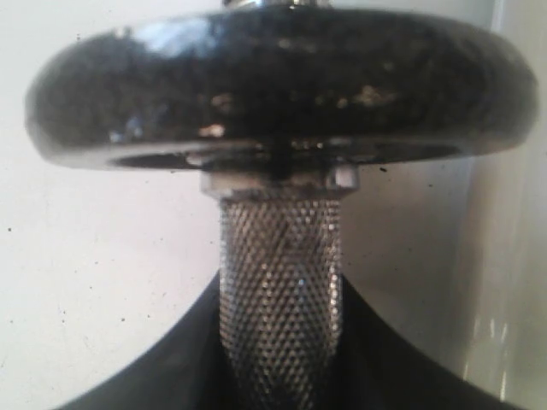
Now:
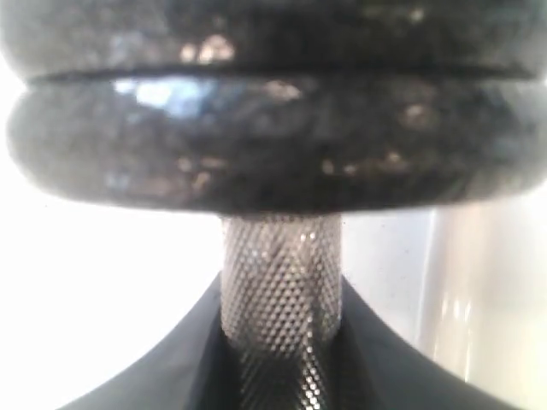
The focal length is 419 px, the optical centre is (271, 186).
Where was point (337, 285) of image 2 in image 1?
on the gripper
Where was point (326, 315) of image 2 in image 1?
moved
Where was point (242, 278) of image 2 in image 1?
moved
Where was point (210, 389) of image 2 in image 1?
on the gripper
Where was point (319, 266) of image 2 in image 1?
moved
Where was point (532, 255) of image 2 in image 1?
out of view
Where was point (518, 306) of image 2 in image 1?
out of view
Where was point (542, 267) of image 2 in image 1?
out of view
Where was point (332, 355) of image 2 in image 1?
on the gripper
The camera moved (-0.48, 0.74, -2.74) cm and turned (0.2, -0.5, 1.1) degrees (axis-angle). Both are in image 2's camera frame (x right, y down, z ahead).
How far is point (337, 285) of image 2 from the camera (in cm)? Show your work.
Same point in image 1: it moves with the camera, so can't triangulate
Estimated depth ≈ 8.5 cm
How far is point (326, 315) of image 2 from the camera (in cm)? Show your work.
Same point in image 1: it moved, so can't triangulate
Estimated depth ≈ 8.2 cm
